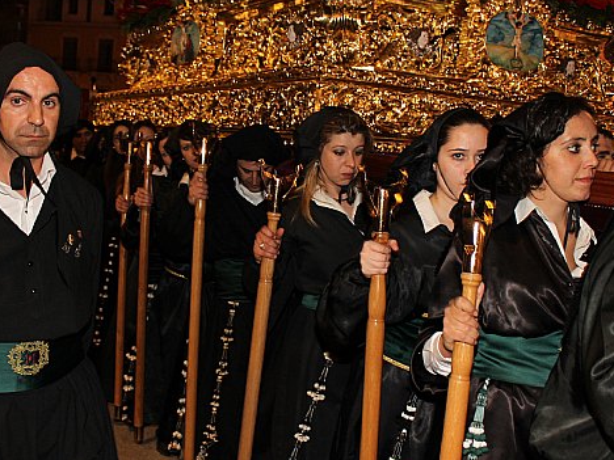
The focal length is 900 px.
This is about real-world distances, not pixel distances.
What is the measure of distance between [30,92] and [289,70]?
249cm

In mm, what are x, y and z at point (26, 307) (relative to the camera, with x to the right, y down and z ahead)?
(-958, 265, 3089)

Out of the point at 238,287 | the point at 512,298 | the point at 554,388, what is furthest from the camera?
the point at 238,287

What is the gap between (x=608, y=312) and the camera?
222 centimetres

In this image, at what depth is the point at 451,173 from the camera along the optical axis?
3703 mm

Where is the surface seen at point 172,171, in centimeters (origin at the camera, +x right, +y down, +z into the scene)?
(-103, -45, 691)

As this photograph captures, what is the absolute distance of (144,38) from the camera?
27.9 ft

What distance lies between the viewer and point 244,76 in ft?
19.7

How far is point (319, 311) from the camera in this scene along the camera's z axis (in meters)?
3.80

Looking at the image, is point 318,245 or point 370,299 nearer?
point 370,299

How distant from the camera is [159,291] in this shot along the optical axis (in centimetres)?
656

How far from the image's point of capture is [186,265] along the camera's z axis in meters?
6.31

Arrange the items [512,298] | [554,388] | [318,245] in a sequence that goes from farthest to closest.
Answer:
[318,245], [512,298], [554,388]

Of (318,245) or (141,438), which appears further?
(141,438)

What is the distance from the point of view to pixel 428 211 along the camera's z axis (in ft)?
12.3

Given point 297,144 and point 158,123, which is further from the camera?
point 158,123

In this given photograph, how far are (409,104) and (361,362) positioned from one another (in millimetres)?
1852

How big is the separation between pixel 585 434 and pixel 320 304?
5.31ft

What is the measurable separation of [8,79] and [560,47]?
3999mm

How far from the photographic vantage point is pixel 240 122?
611 cm

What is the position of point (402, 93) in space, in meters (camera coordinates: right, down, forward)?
(0.56, -0.80, 5.30)

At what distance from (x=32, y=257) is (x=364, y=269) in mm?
1170

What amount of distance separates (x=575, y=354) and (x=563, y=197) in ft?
3.07
